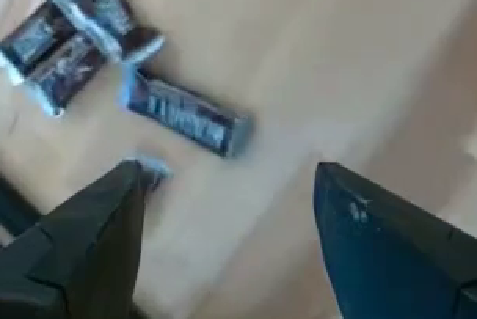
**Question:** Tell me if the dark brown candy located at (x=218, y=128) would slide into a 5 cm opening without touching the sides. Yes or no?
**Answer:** yes

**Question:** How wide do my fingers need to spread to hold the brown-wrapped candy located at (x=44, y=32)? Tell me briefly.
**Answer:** 3.0 cm

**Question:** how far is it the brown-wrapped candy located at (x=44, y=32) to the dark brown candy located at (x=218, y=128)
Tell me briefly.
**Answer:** roughly 13.6 cm

